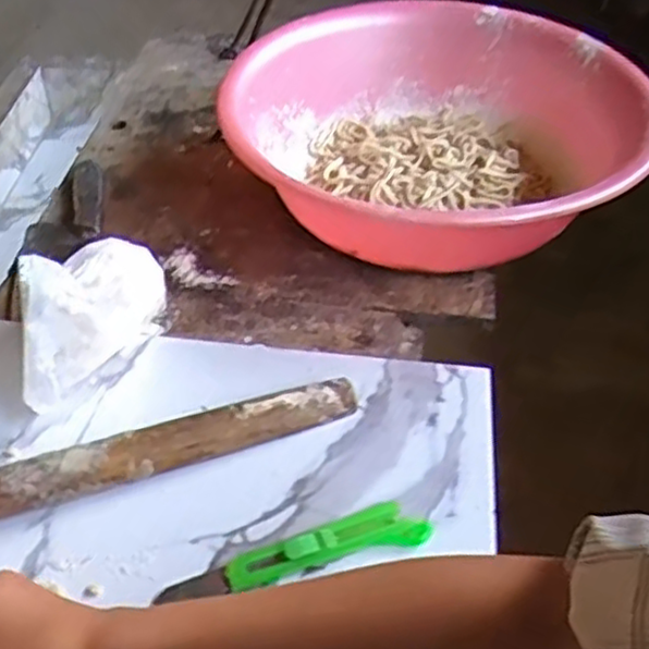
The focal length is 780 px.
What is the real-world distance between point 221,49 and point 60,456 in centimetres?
70.0

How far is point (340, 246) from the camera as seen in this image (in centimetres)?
74.2

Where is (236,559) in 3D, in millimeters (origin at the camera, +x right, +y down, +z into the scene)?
(-59, 158, 521)

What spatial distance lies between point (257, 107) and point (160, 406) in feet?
1.13

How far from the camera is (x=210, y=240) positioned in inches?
30.80

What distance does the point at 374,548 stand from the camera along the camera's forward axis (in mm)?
533

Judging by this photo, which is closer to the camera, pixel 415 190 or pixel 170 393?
pixel 170 393

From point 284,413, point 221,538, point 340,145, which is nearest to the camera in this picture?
point 221,538

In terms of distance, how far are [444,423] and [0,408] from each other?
0.35 m

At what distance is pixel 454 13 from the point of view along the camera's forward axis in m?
0.91

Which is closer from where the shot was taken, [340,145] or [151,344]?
[151,344]

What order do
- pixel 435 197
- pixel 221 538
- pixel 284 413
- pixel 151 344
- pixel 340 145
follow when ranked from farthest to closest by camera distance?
1. pixel 340 145
2. pixel 435 197
3. pixel 151 344
4. pixel 284 413
5. pixel 221 538

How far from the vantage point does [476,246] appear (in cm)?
67.9

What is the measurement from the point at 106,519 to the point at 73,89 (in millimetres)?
2059

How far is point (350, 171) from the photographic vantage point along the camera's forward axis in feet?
2.72

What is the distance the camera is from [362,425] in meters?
0.61

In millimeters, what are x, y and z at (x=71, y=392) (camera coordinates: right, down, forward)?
(-205, 55, 623)

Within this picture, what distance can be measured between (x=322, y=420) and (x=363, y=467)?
48 mm

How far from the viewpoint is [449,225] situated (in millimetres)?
635

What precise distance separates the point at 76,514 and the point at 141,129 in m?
0.56

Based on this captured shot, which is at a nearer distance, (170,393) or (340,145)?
(170,393)

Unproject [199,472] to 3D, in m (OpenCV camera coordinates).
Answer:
(-0.091, 0.108, 0.564)

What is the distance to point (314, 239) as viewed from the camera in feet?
2.54
